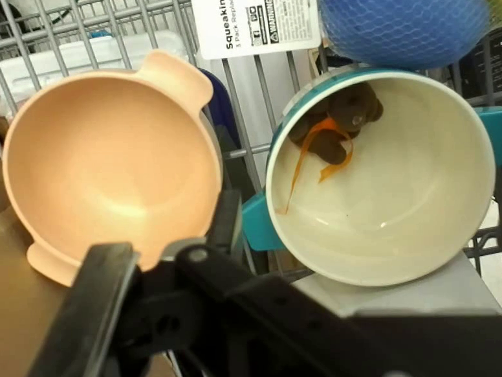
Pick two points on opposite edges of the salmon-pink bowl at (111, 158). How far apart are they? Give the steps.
Real span: about 12.2 cm
Edge pixels: (11, 202), (216, 140)
Span in the image = sqrt((216 - 11)^2 + (202 - 140)^2) = 214 px
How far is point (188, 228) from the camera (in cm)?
29.2
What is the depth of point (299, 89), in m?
0.306
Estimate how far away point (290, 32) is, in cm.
26.2
